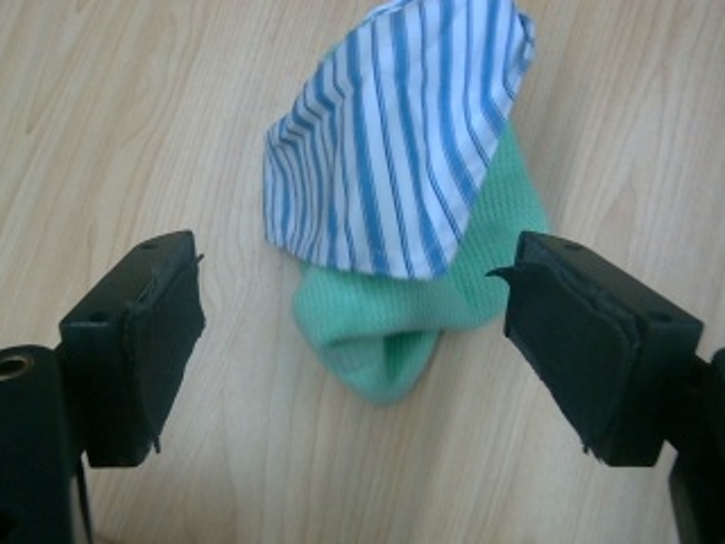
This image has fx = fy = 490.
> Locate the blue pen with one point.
can't see any blue pen
> Find the striped cloth and give the pixel.
column 399, row 141
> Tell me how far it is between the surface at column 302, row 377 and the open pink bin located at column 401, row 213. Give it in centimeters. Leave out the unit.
not in frame
> Depth ordering question: the surface at column 420, row 268 in front of the surface at column 549, row 227 relative to the camera? Yes or no?
yes
> What's the depth of the green cloth located at column 406, row 325 in this frame in centimeters? Leave out the unit.
15.9
